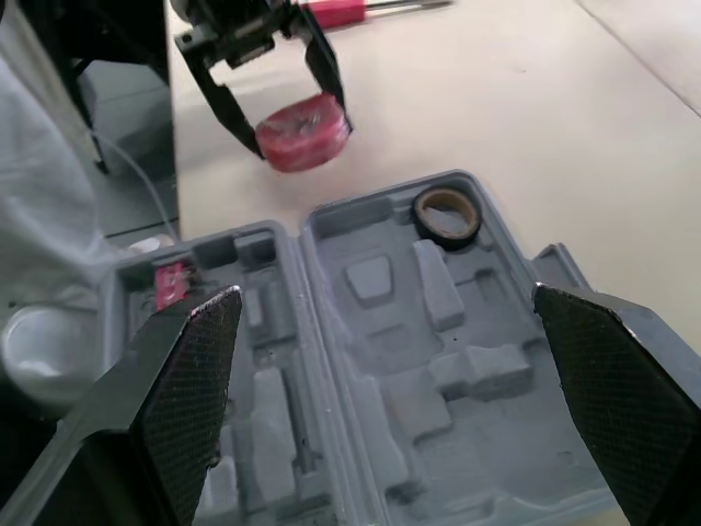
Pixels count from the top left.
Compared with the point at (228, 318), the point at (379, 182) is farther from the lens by 21.8 cm.
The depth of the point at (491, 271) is 25.7 cm.
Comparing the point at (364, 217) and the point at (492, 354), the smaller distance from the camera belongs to the point at (492, 354).
